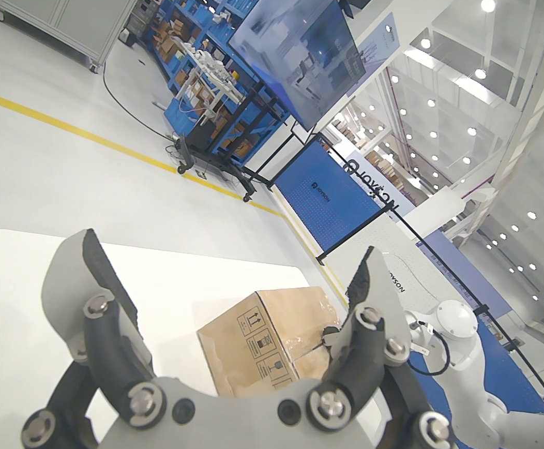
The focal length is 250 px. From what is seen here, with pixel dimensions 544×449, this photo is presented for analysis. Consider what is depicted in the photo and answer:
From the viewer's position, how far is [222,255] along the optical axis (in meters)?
1.892

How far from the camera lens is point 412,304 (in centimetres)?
290.2

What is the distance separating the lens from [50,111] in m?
1.459

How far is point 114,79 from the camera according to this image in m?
2.592

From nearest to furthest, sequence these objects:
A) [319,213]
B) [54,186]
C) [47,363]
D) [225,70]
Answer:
[47,363] → [54,186] → [225,70] → [319,213]

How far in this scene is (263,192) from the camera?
12.714 ft

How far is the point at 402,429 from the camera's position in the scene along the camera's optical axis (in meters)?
0.067

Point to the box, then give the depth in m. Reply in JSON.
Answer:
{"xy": [264, 332], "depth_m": 0.367}

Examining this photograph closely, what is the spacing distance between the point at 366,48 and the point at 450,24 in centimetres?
219.9

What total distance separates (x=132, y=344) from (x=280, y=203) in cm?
402.8

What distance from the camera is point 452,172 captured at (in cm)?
632.5

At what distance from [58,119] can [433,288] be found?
373.7 cm

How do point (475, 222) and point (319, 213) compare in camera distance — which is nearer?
point (319, 213)

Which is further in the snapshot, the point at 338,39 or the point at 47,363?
the point at 338,39

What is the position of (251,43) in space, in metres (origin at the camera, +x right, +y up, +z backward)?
(-0.158, 1.389, -1.910)

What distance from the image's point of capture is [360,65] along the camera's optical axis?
8.893 feet

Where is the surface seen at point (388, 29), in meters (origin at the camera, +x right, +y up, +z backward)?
(1.301, 2.174, -2.897)

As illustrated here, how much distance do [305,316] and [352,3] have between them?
362.9 centimetres
